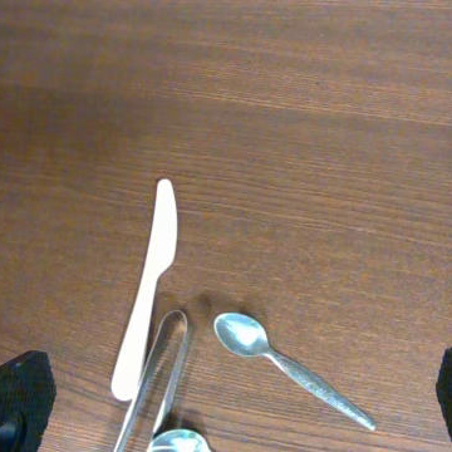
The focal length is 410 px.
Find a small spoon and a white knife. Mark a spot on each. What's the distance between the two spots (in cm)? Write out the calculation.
Small spoon: at (240, 332), depth ~ 30.7 cm
White knife: at (160, 259), depth ~ 33.6 cm
Offset in the image plane ~ 8.5 cm
Depth offset = 33.6 - 30.7 = 2.9 cm
Total distance = sqrt(offset in the image plane**2 + depth offset**2) = sqrt(8.5**2 + 2.9**2) = 9.0 cm
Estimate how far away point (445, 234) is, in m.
0.315
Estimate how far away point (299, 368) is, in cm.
30.0
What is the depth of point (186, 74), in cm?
38.7
